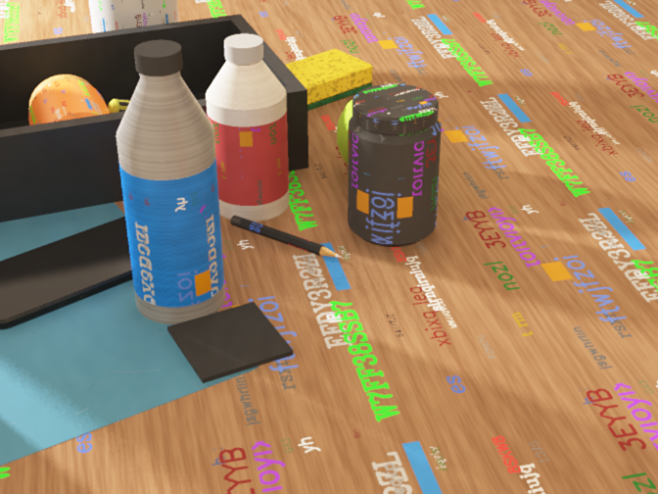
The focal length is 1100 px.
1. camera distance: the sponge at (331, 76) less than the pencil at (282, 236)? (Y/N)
N
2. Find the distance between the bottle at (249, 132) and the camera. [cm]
86.2
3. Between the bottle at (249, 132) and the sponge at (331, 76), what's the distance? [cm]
25.1
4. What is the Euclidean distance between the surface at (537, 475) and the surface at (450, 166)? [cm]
39.5
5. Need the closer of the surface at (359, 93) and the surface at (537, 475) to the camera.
surface at (537, 475)
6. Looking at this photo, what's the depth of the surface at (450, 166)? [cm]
98.6
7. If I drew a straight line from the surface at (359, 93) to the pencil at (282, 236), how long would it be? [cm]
12.7
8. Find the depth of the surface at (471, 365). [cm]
74.1
